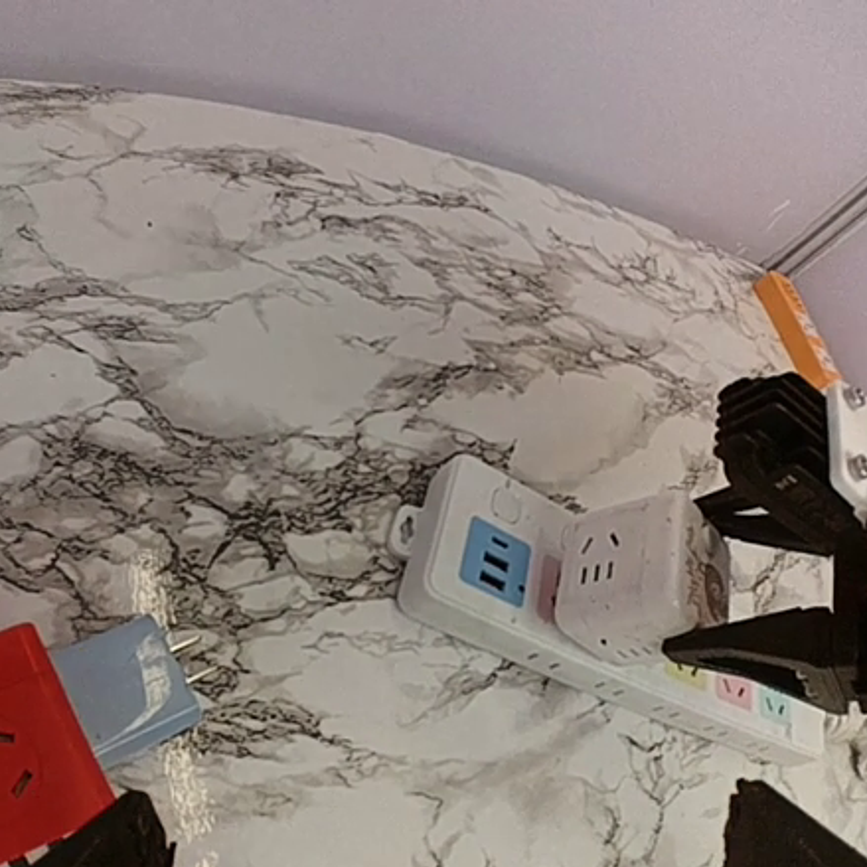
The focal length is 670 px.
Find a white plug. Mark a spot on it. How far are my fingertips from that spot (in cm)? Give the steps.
Where the fingertips would meet: at (445, 834), depth ≈ 9.3 cm
White plug: at (644, 581), depth ≈ 24.5 cm
Forward = object depth − fingertip depth = 24.5 − 9.3 = 15.2 cm
Right of the fingertips ≈ 7.7 cm
Down from the fingertips ≈ -1.7 cm
Total distance = √(forward² + right² + down²) = √(15.2² + 7.7² + (-1.7)²) = 17.1 cm
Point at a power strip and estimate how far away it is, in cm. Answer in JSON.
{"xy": [480, 548], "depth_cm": 29.3}
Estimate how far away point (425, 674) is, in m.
0.286
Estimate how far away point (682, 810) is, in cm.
32.0
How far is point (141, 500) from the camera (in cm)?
25.4
